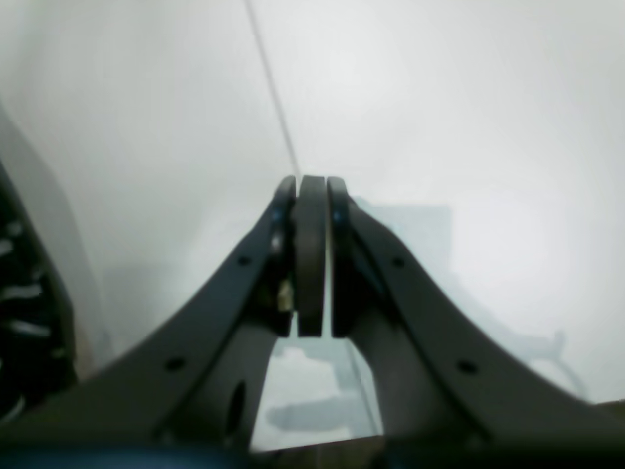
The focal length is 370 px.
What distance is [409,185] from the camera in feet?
0.569

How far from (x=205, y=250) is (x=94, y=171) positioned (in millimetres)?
69

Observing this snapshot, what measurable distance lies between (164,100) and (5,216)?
0.105m

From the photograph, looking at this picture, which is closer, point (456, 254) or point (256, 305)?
point (256, 305)

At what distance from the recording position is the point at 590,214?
0.550 ft

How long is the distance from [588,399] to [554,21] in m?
0.185

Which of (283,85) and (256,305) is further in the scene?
(283,85)

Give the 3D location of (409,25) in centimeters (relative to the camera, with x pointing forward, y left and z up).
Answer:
(15.8, -4.2, 9.0)

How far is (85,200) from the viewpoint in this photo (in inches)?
7.69

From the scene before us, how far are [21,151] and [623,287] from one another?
310mm

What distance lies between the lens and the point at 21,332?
0.201 m

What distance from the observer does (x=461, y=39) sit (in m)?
0.157

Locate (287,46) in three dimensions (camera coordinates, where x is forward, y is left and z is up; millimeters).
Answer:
(165, 11, 84)

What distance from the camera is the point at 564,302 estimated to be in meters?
0.178

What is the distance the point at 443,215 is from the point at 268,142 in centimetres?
9.0

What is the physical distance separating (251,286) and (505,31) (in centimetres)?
15.6

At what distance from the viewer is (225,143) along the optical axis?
0.588 ft

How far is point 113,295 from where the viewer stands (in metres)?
0.208

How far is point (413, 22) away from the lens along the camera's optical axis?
0.516ft

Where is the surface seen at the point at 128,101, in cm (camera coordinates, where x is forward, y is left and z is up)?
(18.0, 8.9, 6.5)
